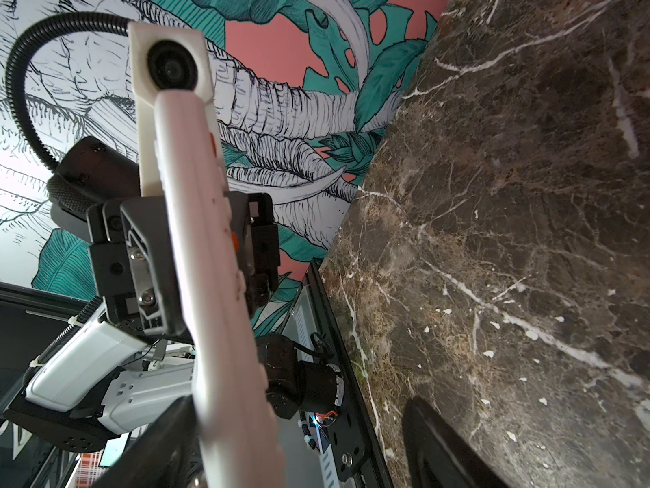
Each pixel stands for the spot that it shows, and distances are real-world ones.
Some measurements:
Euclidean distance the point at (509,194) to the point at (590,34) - 12.8 centimetres
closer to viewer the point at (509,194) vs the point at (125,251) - the point at (125,251)
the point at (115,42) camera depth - 42.0 centimetres
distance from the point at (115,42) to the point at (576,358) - 66.6 centimetres
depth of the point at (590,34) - 25.3 centimetres
